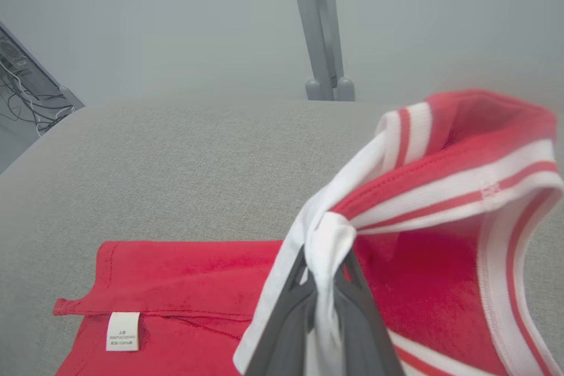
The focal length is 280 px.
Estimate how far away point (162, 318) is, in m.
0.236
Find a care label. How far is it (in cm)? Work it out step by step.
Position in the image: (122, 331)
Opposite edges: (122, 351), (123, 312)
Span in pixels = sqrt((123 - 122)^2 + (351 - 312)^2) = 39 px
True span ≈ 3.1 cm
Depth = focal length * true span / span in pixels = 280 * 3.1 / 39 = 22.3 cm
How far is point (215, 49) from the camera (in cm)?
69.1
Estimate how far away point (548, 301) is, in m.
0.204
